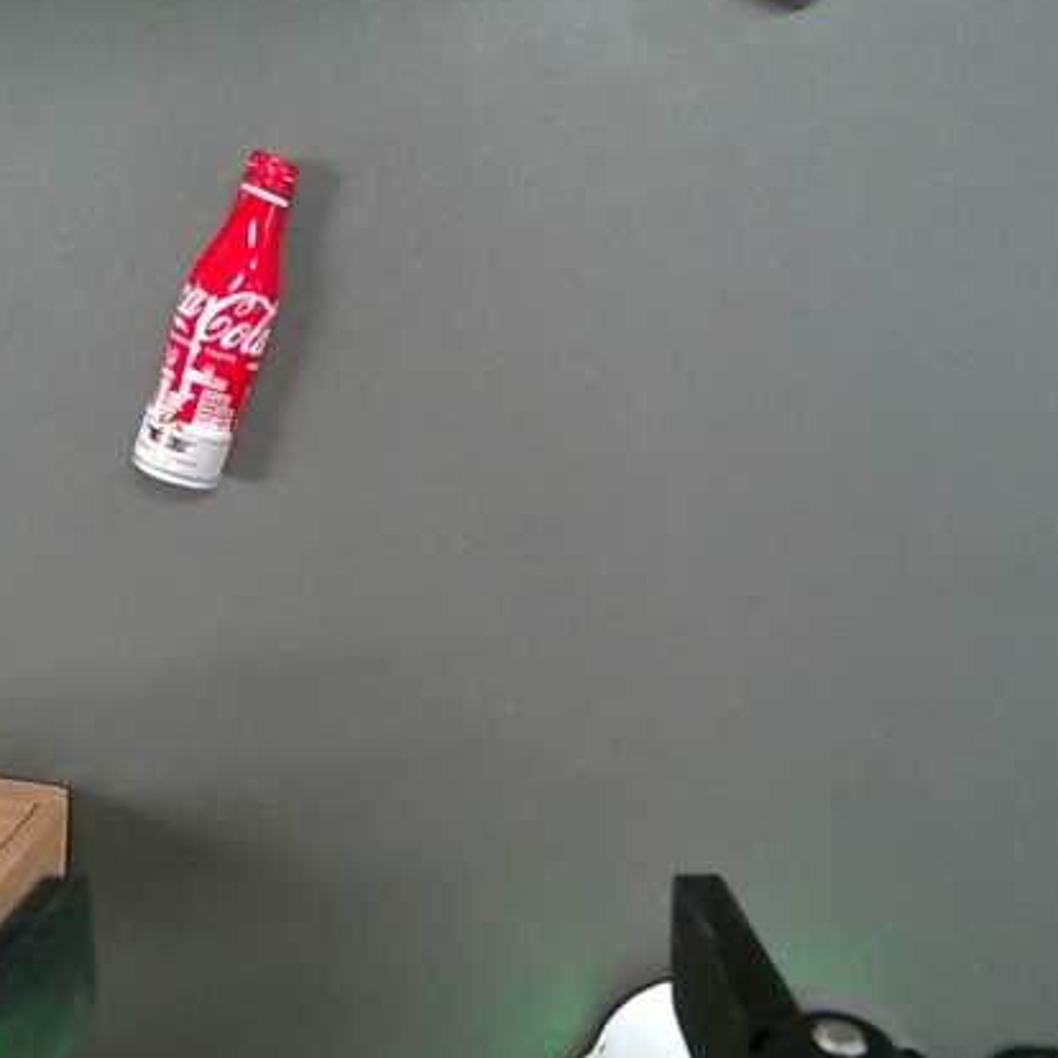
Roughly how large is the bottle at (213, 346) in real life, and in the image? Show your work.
Physical size ≈ 18.8 cm
Edges: (168, 482), (277, 157)
Apparent size = sqrt((277 - 168)^2 + (482 - 157)^2) = 343 px
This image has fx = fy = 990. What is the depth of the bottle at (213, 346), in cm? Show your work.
Depth = focal length * physical size / apparent size = 990 * 18.8 / 343 = 54.3 cm
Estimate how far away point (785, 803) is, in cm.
66.8
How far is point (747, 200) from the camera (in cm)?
56.9
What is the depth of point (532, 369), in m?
0.592
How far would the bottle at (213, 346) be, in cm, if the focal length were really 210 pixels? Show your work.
Depth = focal length * physical size / apparent size = 210 * 18.8 / 343 = 11.5 cm
